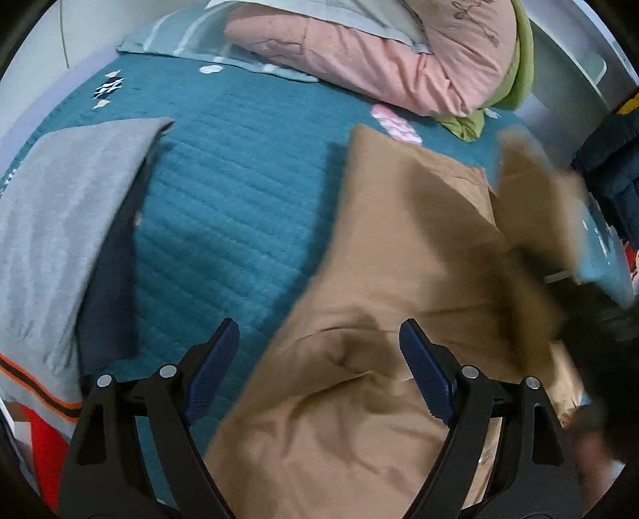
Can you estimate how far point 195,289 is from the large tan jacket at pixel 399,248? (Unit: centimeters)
15.2cm
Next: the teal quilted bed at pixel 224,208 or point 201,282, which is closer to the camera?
point 201,282
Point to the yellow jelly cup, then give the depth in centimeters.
can't see any yellow jelly cup
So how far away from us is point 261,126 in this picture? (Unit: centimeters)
24.3cm
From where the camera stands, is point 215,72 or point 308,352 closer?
point 308,352
